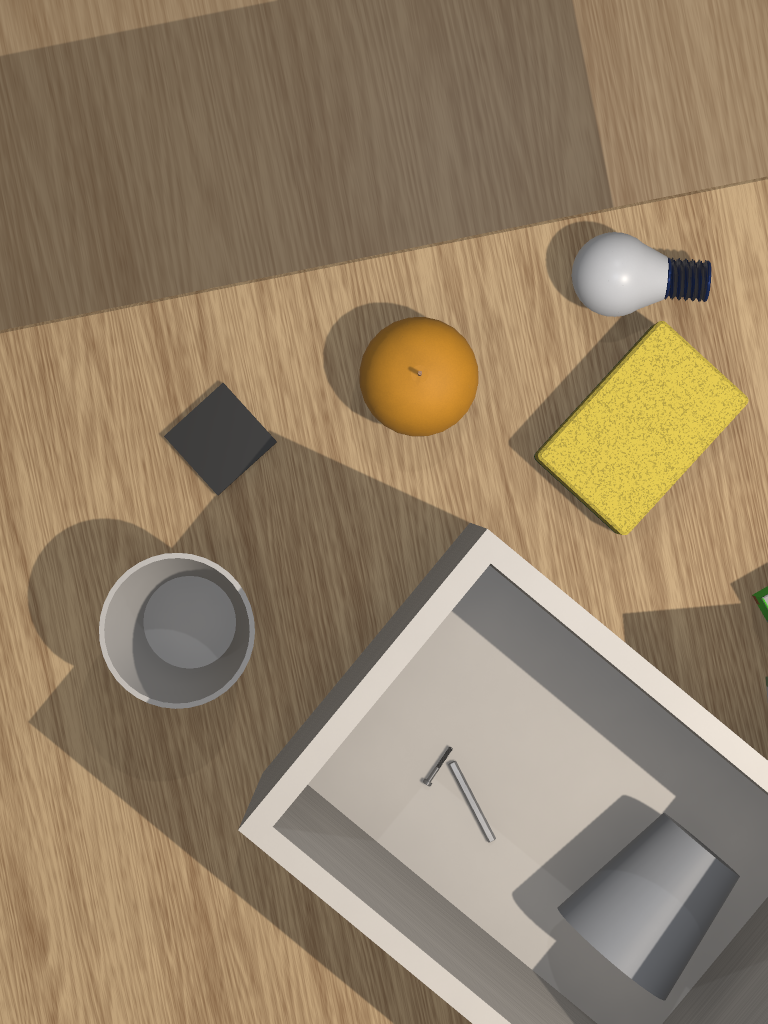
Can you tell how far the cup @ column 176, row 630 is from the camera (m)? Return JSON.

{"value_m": 1.3}

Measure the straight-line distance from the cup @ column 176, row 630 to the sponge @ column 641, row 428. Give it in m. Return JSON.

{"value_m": 0.3}

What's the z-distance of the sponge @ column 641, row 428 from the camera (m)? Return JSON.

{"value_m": 1.3}

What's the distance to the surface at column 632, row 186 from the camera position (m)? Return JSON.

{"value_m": 2.2}

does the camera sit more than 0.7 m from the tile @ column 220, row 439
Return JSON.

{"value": true}

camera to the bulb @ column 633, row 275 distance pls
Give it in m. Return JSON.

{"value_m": 1.3}

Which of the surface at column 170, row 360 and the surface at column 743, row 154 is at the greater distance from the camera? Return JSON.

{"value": "surface at column 743, row 154"}

